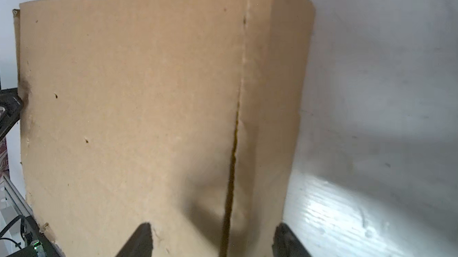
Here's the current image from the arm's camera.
In the end effector's frame, what displacement reaches the plain brown cardboard box at pixel column 163, row 70?
Left: 0.021m / up: 0.053m / forward: 0.037m.

